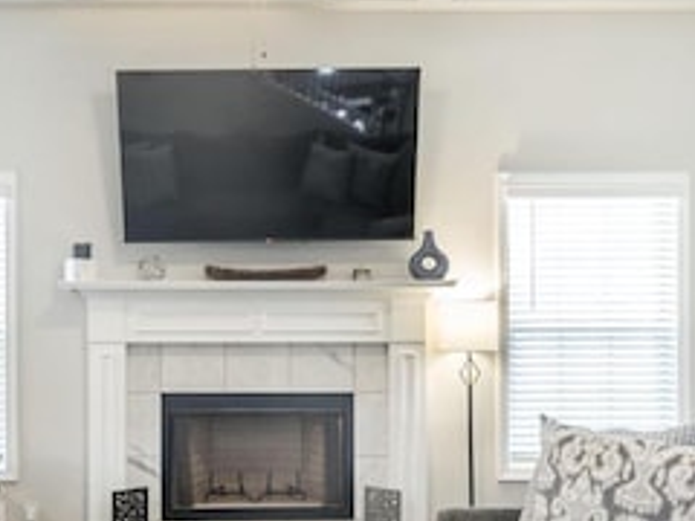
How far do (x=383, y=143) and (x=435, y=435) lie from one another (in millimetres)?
1471

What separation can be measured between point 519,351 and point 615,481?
91.2 inches

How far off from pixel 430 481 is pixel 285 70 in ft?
7.01

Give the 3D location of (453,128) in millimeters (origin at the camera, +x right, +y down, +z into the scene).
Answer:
(515, -656, 4839)

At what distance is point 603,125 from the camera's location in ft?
16.2

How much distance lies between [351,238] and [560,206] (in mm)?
1090

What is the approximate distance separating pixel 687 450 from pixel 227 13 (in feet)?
10.4

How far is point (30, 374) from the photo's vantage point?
4.53m

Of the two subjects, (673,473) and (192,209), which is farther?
(192,209)

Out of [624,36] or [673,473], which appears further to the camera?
[624,36]

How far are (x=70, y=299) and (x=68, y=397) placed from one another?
0.49 meters

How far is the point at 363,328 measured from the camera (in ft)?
15.1

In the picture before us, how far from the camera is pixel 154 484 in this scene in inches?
176

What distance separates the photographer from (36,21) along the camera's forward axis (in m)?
4.64

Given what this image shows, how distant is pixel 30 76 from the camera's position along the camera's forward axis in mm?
4622

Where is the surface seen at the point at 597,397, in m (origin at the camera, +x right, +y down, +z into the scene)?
(1.26, 0.71, 4.89)

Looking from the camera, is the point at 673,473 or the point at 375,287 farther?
the point at 375,287

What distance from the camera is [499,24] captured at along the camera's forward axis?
193 inches

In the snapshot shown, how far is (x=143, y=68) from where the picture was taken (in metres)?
4.68

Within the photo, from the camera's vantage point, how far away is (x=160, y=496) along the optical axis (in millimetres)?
4473

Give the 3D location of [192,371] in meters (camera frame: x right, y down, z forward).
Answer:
(-0.77, 0.55, 4.56)
